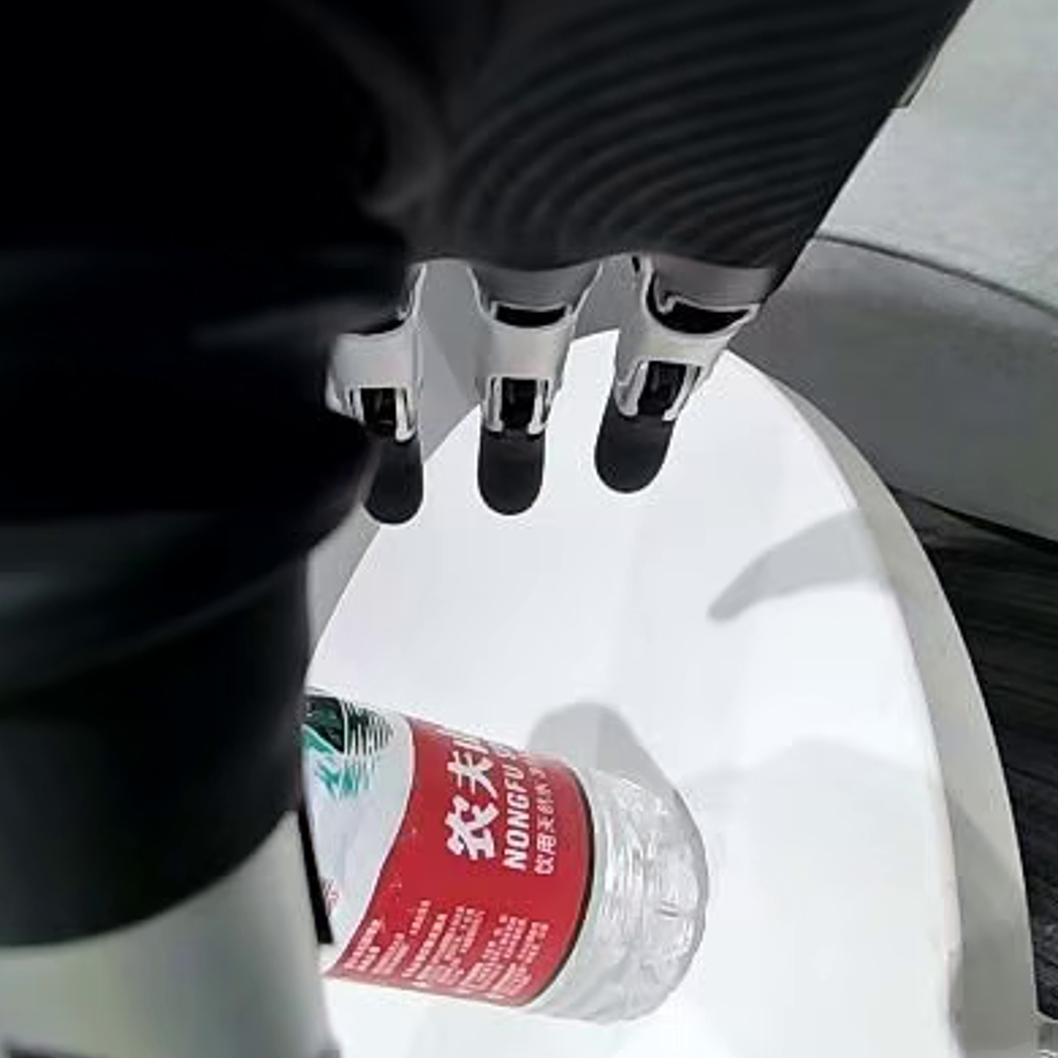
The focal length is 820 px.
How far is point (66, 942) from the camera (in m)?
0.061
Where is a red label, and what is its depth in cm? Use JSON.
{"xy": [484, 880], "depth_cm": 17.1}
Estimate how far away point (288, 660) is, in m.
0.065
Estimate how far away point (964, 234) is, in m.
0.272
